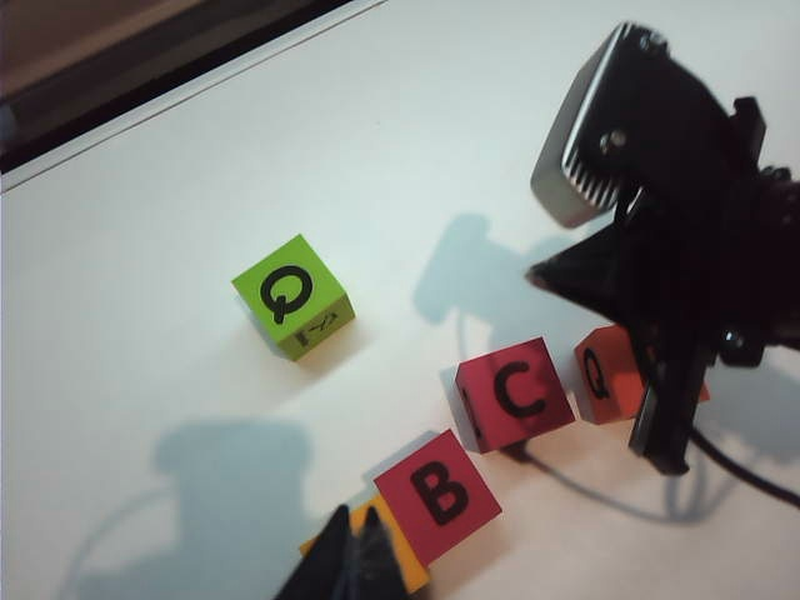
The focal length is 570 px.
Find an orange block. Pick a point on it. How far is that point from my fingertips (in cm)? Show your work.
Where the fingertips would meet: at (355, 529), depth ~ 9.5 cm
Orange block: at (609, 371), depth ~ 32.0 cm
Forward = object depth - fingertip depth = 32.0 - 9.5 = 22.5 cm
Right of the fingertips ~ 12.1 cm
Down from the fingertips ~ 0.2 cm
Total distance = sqrt(forward**2 + right**2 + down**2) = sqrt(22.5**2 + 12.1**2 + 0.2**2) = 25.5 cm
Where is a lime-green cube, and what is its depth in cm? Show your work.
Position in the image: (295, 296)
Opposite edges: (267, 257), (325, 338)
Apparent size = sqrt((325 - 267)**2 + (338 - 257)**2) = 100 px
Physical size ~ 6.5 cm
Depth = focal length * physical size / apparent size = 570 * 6.5 / 100 = 37.0 cm
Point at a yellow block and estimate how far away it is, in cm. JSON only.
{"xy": [415, 574], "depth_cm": 29.3}
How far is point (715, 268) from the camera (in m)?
0.198
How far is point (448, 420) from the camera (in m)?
0.365
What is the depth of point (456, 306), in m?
0.388
